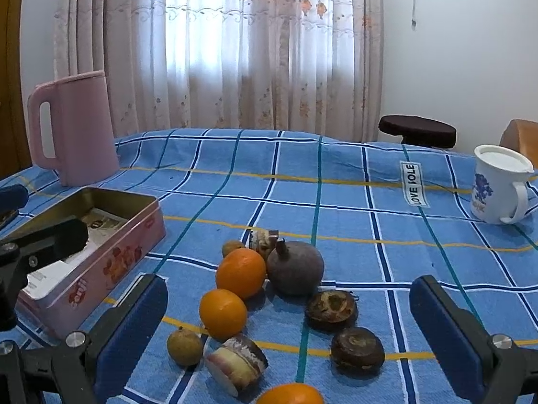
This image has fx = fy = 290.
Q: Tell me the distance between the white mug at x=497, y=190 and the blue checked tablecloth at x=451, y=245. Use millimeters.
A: 120 mm
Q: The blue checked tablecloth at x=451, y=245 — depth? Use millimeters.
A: Looks like 312 mm.
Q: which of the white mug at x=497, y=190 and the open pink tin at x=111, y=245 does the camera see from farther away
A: The white mug is more distant.
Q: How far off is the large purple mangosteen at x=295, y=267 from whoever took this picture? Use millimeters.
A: Close to 235 mm.
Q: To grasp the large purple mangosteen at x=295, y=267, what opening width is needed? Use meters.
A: 0.050 m, roughly.
